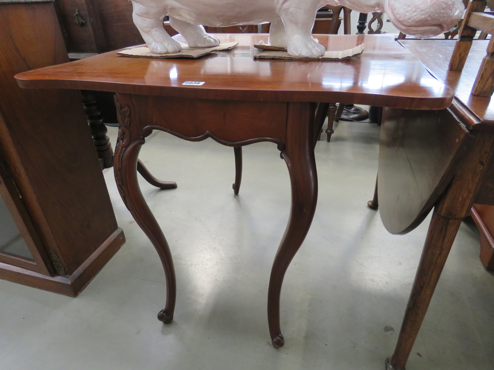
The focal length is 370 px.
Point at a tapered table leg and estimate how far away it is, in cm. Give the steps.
Location: (299, 203)
Endpoints: (275, 347), (307, 104)
Span in the image = √((307 - 275)² + (347 - 104)²) = 245 px
Physical span ≈ 66.0 cm
Depth = focal length × physical span / span in the image = 370 × 66.0 / 245 = 99.7 cm
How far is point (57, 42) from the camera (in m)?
1.401
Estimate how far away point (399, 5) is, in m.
0.913
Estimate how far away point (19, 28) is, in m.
1.240
